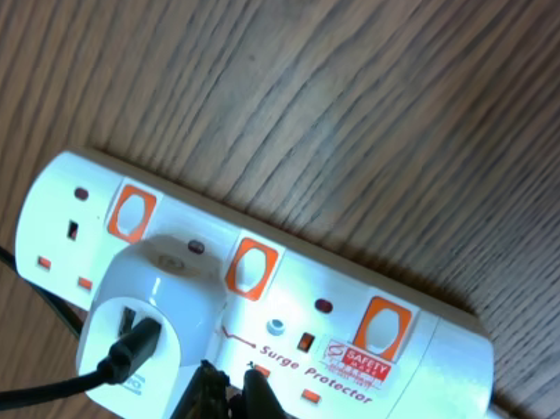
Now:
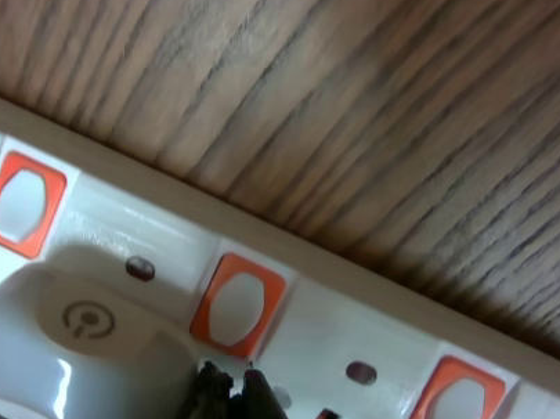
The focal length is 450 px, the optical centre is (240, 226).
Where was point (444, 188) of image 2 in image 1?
[371, 200]
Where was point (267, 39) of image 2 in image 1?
[265, 121]
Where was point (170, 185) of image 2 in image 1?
[213, 204]
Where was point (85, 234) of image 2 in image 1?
[165, 228]
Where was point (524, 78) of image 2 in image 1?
[404, 136]
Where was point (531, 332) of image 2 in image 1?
[440, 291]
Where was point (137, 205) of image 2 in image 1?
[195, 211]
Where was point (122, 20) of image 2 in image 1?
[187, 114]
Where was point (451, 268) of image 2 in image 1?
[383, 251]
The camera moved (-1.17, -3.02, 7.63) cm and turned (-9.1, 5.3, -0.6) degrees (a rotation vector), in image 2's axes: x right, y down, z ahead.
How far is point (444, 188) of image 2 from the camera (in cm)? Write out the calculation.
Same point in image 1: (371, 200)
Lens distortion: small
Without the rotation = (371, 200) rotated by (9.1, -5.3, 0.6) degrees = (330, 130)
Disparity in x = 330 − 444 = -114 px
Pixels from centre = 330 − 240 = 90 px
Depth = (focal length × move right − pixels from centre × move ahead) ÷ disparity = (450 × (-1.17) − 90 × 7.63) ÷ (-114) = (-526.5 − 686.7) ÷ (-114) = -1213.2 ÷ (-114) = 10.6 cm
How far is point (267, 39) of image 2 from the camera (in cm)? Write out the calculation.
Same point in image 1: (265, 121)
Lens distortion: small
Without the rotation = (265, 121) rotated by (9.1, -5.3, 0.6) degrees = (225, 42)
Disparity in x = 225 − 267 = -42 px
Pixels from centre = 225 − 240 = -15 px
Depth = (focal length × move right − pixels from centre × move ahead) ÷ disparity = (450 × (-1.17) − (-15) × 7.63) ÷ (-42) = (-526.5 − (-114.45)) ÷ (-42) = -412.05 ÷ (-42) = 9.8 cm
